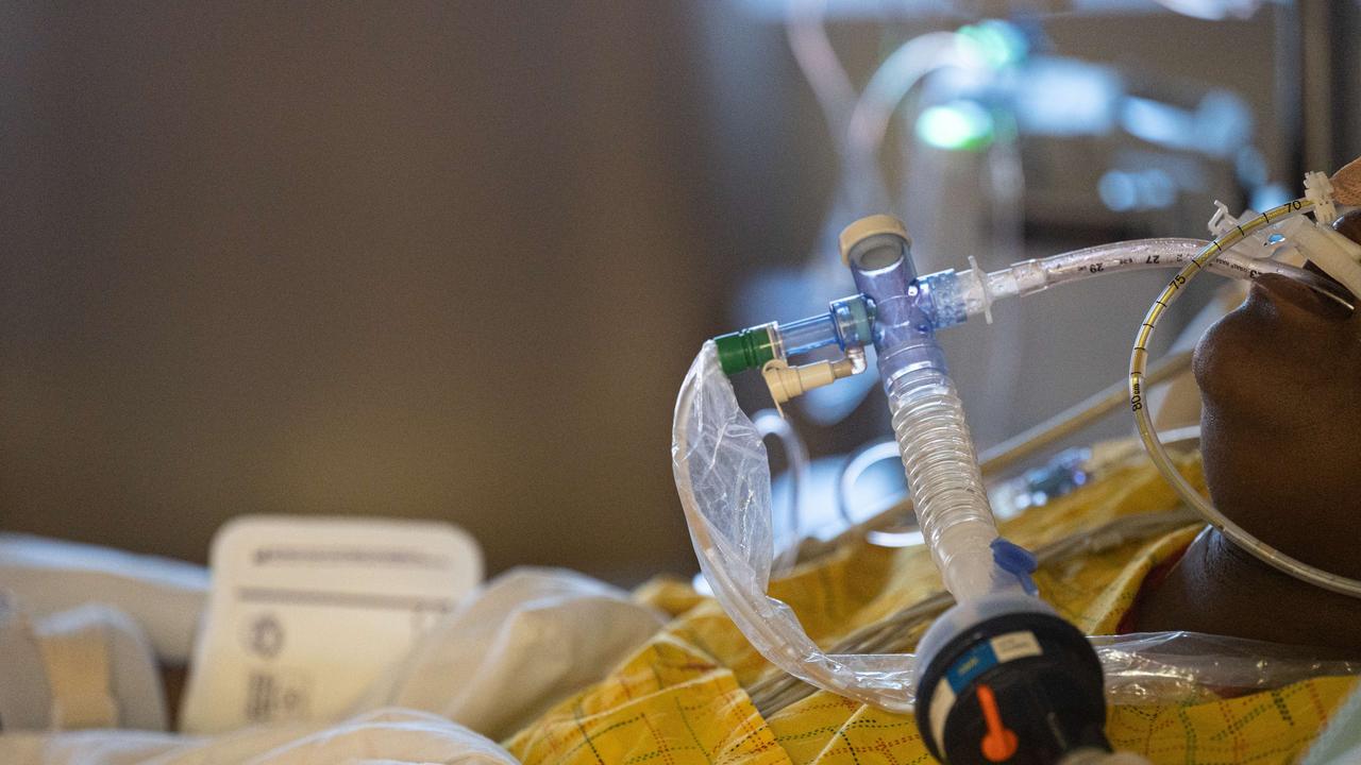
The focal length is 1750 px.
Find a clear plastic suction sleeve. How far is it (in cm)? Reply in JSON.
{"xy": [748, 543], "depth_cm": 56.1}
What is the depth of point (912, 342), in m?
0.55
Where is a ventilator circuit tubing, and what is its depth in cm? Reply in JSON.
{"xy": [927, 412], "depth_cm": 53.7}
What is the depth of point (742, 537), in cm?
56.1
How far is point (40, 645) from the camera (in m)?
0.78
